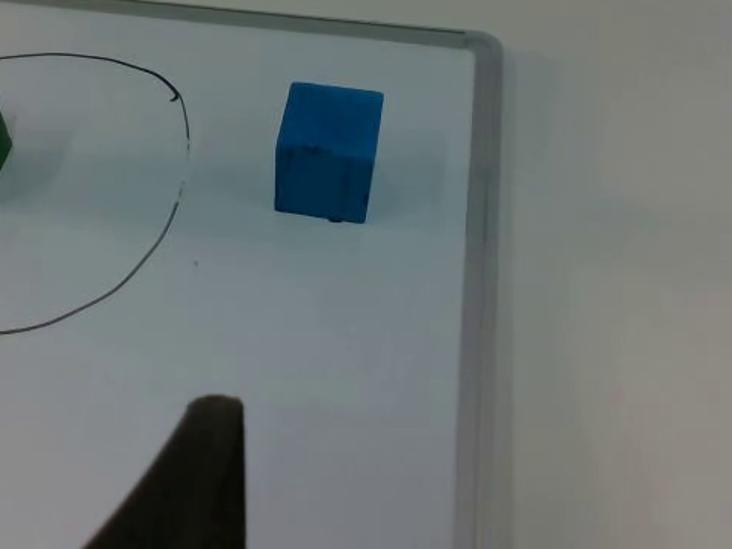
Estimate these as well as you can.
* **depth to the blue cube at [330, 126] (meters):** 0.47
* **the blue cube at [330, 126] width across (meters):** 0.05
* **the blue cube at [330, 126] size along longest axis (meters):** 0.07
